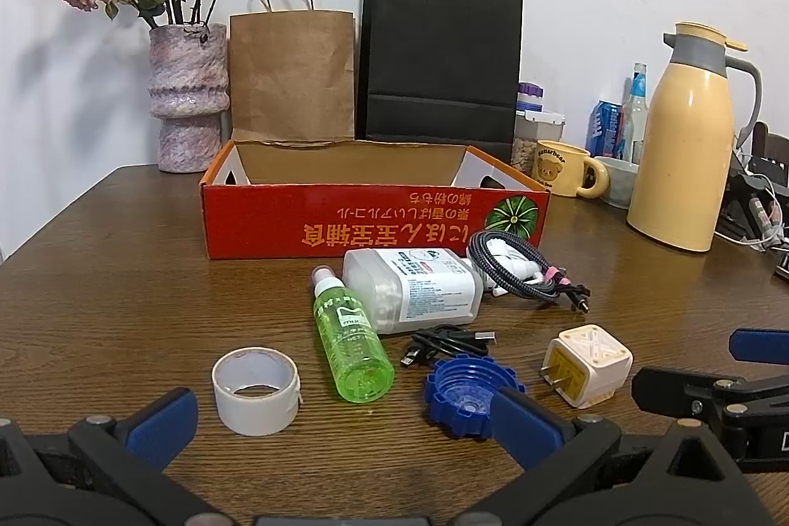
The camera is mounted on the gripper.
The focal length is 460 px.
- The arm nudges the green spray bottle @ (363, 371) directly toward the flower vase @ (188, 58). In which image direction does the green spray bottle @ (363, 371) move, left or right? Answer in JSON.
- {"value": "left"}
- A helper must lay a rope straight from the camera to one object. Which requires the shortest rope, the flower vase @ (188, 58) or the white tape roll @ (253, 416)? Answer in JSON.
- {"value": "the white tape roll"}
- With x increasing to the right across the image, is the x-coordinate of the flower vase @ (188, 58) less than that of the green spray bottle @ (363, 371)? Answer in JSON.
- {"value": "yes"}
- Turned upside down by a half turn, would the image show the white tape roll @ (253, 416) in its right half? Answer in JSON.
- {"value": "yes"}
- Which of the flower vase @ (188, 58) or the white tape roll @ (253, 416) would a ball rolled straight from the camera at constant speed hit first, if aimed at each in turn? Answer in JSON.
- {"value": "the white tape roll"}
